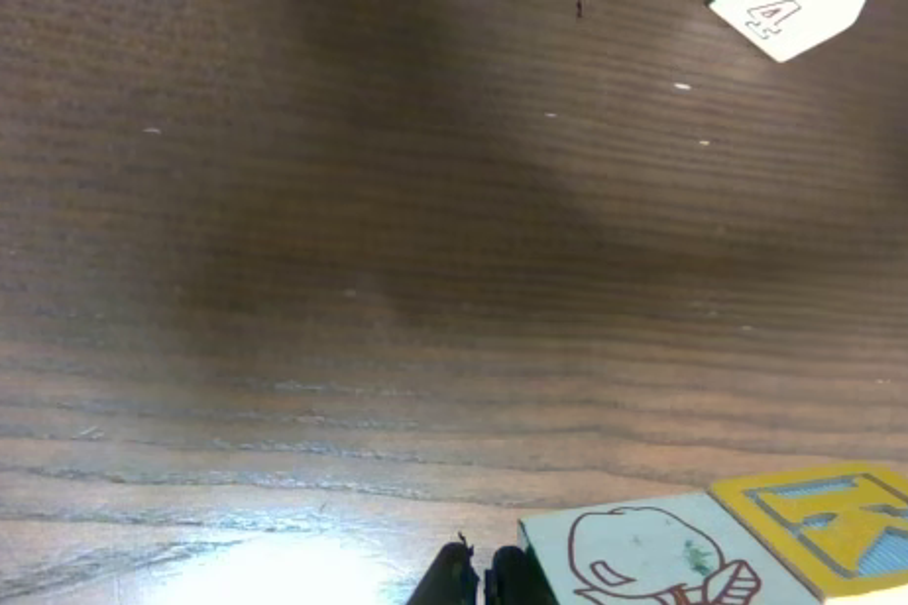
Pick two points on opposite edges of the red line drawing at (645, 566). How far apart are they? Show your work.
Actual size ≈ 2.4 cm
Edges: (570, 566), (749, 566)
Apparent size = 749 − 570 = 179 px
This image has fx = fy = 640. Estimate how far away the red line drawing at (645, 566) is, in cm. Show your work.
Distance from the camera = focal length × actual size / apparent size = 640 × 2.4 / 179 = 8.6 cm
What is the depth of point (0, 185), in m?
0.140
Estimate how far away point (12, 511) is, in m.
0.144
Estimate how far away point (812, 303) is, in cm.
20.8
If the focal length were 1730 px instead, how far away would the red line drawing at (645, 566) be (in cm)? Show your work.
Distance from the camera = focal length × actual size / apparent size = 1730 × 2.4 / 179 = 23.2 cm
